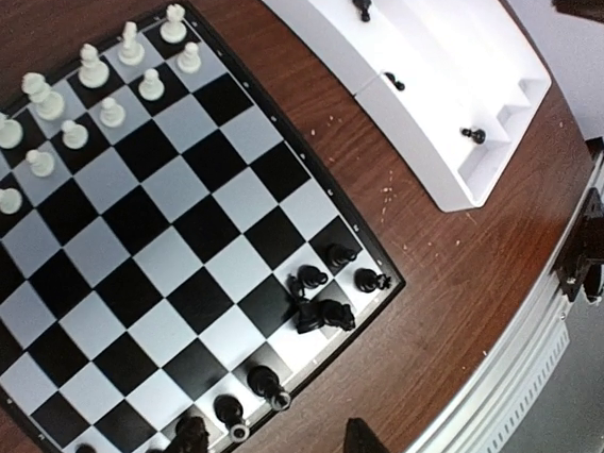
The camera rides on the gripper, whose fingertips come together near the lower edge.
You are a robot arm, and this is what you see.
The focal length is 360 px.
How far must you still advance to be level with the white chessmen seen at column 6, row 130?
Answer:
Looks like 12.5 centimeters.
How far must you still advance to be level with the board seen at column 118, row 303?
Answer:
Looks like 10.7 centimeters.
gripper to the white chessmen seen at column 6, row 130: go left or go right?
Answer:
Looks like left.
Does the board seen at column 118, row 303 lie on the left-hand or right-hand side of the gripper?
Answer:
Left, judging by the image.
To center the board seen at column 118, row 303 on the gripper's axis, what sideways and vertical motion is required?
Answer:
Move the gripper 9.6 centimeters left and 2.7 centimeters down.
